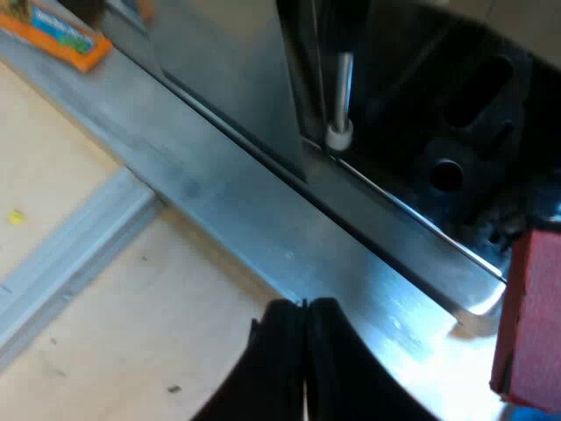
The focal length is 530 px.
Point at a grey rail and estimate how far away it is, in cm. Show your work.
Pixel: (69, 253)
Opposite edges: (40, 244), (82, 287)
Size in the image = √((82 − 40)² + (287 − 244)²) = 60 px
Real size ≈ 3.7 cm
Distance from the camera = focal length × real size ÷ size in the image = 530 × 3.7 ÷ 60 = 32.7 cm
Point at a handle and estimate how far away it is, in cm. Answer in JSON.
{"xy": [529, 324], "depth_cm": 15.5}
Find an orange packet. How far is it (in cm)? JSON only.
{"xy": [66, 40], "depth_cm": 33.0}
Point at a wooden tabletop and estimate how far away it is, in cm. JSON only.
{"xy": [131, 351], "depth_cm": 33.1}
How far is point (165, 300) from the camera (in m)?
0.339
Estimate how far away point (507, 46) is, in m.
0.317
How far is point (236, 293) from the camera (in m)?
0.338
